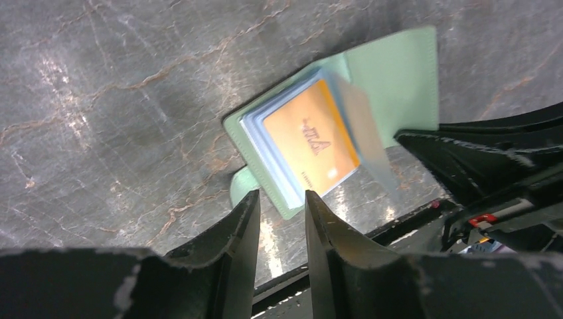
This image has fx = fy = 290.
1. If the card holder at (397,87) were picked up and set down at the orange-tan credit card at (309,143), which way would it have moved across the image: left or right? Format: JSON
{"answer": "left"}
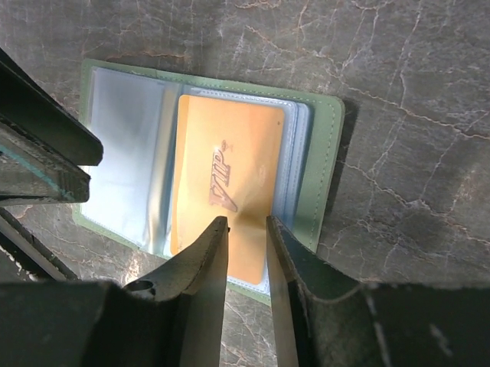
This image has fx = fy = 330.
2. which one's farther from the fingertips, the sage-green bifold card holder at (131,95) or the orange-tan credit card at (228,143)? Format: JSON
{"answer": "sage-green bifold card holder"}
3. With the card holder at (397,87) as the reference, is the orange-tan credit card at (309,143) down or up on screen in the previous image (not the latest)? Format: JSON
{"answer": "down"}
